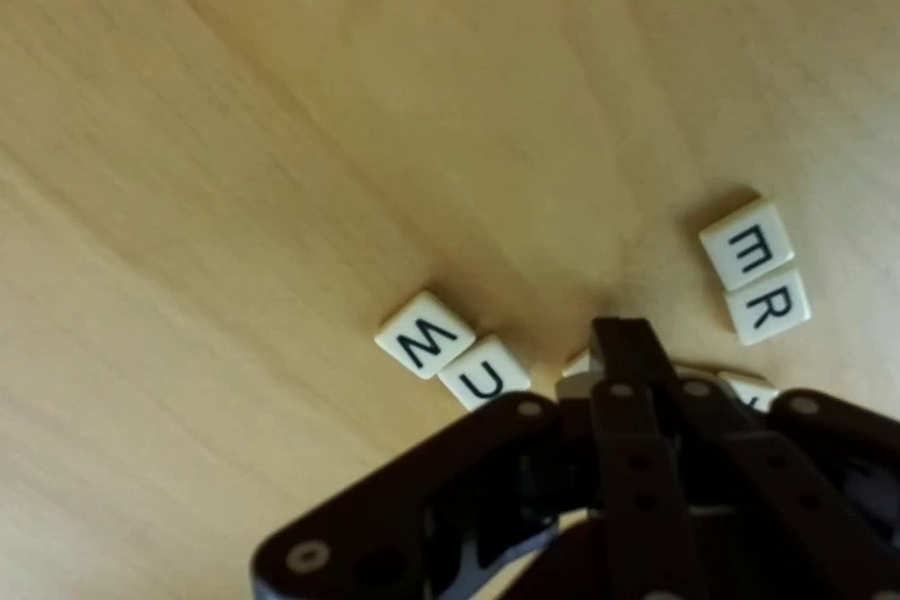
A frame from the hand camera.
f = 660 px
Let's figure out how wide the small white tile at (424, 336) is. A rough figure will do. -> 0.02 meters
What depth does the camera see the small white tile at (424, 336) at? A rough figure will do. -> 0.16 meters
